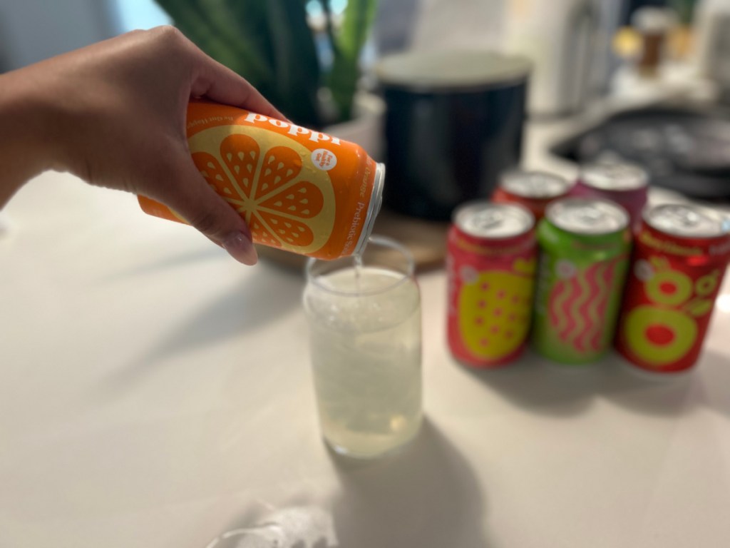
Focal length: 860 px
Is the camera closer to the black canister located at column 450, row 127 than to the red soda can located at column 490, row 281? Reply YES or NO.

NO

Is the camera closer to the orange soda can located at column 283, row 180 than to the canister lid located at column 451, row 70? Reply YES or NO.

YES

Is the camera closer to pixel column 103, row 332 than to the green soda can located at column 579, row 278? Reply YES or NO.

NO

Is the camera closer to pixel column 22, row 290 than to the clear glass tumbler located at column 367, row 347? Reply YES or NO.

NO

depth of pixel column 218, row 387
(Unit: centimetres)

62.6 cm

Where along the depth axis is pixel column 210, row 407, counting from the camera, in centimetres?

60.9 cm

